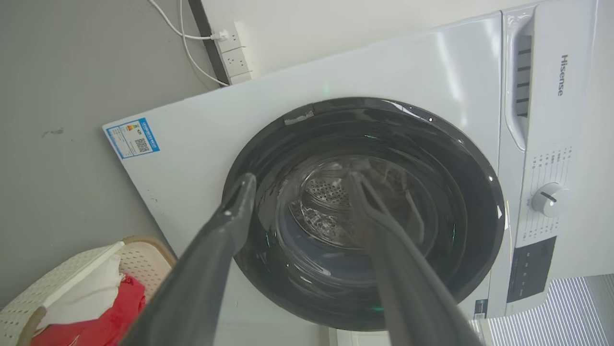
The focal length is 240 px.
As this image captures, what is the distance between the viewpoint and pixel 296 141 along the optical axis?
37.9 centimetres

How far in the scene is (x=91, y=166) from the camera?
18.76 inches

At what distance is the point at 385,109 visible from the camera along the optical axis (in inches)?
13.69

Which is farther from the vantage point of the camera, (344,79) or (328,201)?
(328,201)

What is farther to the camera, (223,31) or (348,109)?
(223,31)

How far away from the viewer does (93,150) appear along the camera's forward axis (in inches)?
19.14

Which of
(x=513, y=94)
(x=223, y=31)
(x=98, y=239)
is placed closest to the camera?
(x=513, y=94)

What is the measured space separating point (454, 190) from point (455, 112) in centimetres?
12.2

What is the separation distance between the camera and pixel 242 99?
40.3 cm

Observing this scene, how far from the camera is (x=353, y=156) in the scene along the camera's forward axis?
0.41 metres

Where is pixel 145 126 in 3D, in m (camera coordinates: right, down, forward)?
(-0.330, -0.081, 0.475)

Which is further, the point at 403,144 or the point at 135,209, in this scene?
the point at 135,209

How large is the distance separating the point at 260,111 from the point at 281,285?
1.221ft

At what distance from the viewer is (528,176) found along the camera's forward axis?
0.39m

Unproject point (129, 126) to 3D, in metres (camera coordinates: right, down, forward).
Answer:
(-0.373, -0.084, 0.486)

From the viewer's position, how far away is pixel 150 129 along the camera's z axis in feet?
1.56

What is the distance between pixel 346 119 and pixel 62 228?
1.759 feet

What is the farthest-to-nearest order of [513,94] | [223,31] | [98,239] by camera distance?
[223,31]
[98,239]
[513,94]

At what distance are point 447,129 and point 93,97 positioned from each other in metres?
0.71

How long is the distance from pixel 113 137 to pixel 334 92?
492 mm

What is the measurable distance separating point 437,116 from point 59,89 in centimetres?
70.2

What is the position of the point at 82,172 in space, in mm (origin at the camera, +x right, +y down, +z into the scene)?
(-452, 13, 458)

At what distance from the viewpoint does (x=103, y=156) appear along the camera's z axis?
50.3 cm
